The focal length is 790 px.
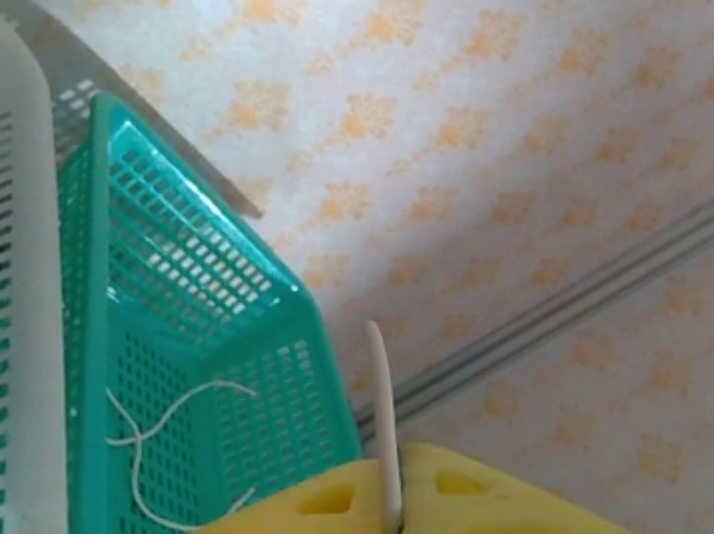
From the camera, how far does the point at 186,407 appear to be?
1.948 feet

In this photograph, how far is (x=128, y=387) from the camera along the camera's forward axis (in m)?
0.536

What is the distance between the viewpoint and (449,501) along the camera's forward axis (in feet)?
0.259

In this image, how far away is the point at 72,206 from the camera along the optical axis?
1.418 ft

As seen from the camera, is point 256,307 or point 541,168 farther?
point 541,168

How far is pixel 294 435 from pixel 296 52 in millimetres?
276

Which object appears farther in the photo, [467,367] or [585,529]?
[467,367]

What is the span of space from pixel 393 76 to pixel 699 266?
1.625ft

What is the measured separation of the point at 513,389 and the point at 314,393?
427 mm

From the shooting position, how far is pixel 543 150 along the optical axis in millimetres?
741

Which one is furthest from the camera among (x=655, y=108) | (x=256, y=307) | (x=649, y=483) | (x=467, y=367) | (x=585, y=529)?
(x=467, y=367)

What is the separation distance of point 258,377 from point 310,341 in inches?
1.86

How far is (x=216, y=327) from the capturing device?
0.624 metres

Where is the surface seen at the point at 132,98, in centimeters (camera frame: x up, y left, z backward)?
(11.9, 15.8, -55.4)

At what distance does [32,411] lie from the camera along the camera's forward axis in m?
0.280

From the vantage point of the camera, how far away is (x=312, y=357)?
0.607 metres

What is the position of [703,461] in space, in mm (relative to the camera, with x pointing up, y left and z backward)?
(-203, -362, -817)
